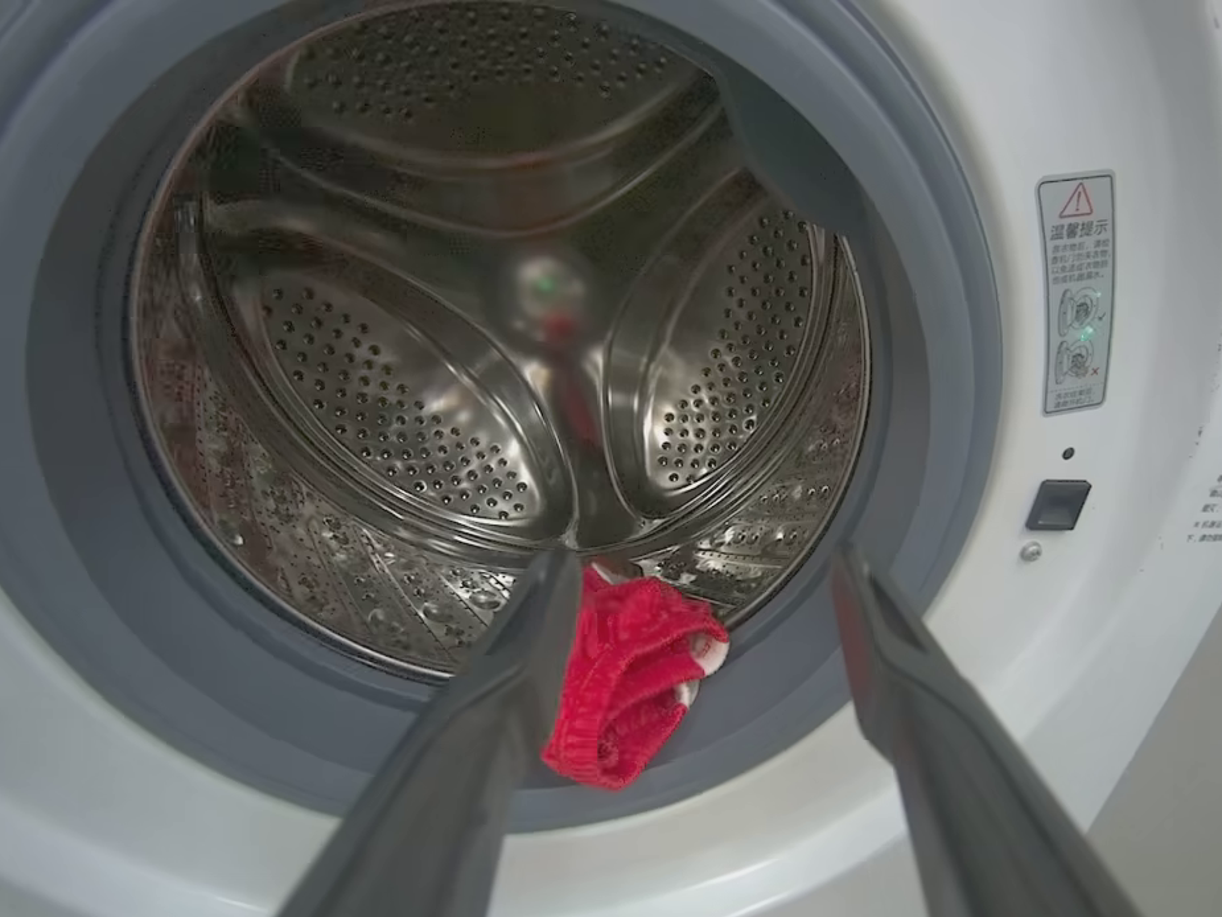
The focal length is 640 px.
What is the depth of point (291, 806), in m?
0.244
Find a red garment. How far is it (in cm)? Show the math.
Position in the image: (646, 632)
Edge pixels: (613, 789), (661, 580)
Apparent size = √((661 - 613)² + (789 - 580)²) = 214 px
True size ≈ 9.5 cm
Distance = focal length × true size / apparent size = 640 × 9.5 / 214 = 28.4 cm
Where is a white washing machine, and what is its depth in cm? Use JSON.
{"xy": [1105, 186], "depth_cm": 19.3}
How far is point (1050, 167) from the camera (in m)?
0.187
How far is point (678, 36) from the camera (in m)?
0.158
